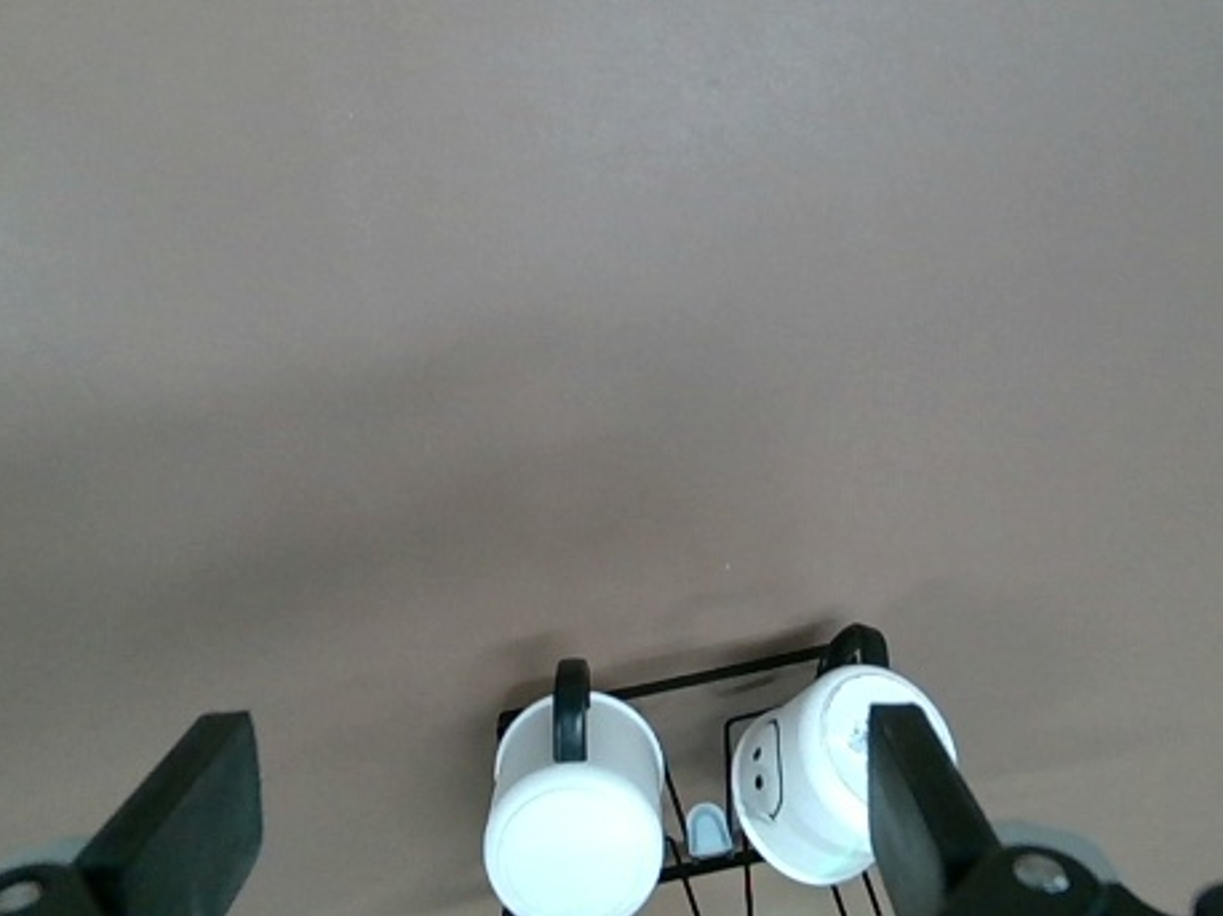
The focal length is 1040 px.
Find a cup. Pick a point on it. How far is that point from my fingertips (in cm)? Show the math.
Where the fingertips would meet: pixel (566, 725), depth ~ 16.4 cm
Cup: pixel (578, 805), depth ~ 48.5 cm
Ahead = object depth - fingertip depth = 48.5 - 16.4 = 32.1 cm
Right of the fingertips ~ -1.6 cm
Down from the fingertips ~ 15.6 cm
Total distance = sqrt(ahead**2 + right**2 + down**2) = sqrt(32.1**2 + (-1.6)**2 + 15.6**2) = 35.7 cm
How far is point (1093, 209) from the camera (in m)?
0.59
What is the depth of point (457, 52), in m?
0.57
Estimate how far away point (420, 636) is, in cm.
62.2
